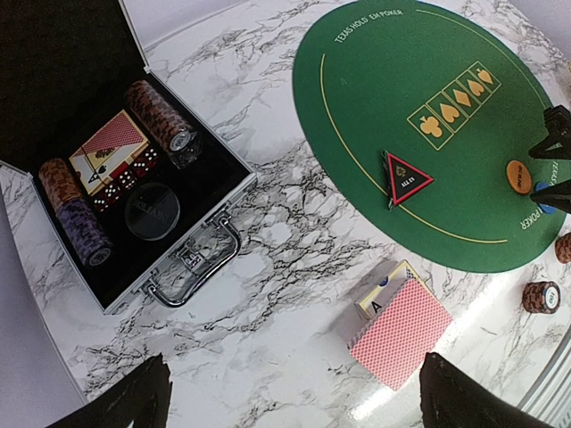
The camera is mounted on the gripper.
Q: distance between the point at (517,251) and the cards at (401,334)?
20.7 cm.

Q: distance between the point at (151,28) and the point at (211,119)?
20.4 cm.

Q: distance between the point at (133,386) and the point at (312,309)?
22.8 cm.

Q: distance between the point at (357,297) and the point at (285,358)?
9.4 cm.

